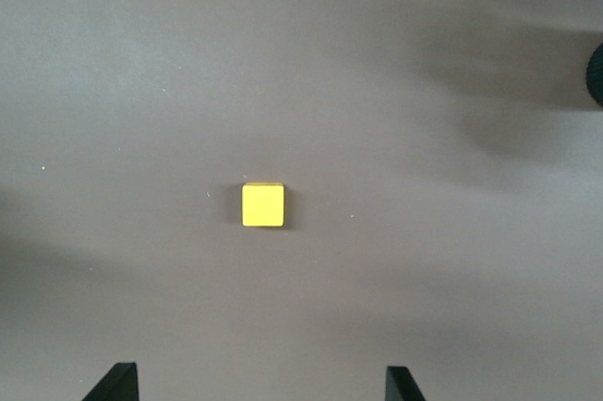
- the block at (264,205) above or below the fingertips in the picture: above
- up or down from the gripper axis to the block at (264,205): up
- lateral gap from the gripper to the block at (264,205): 2.2 centimeters to the left
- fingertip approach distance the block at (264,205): 35.8 centimeters
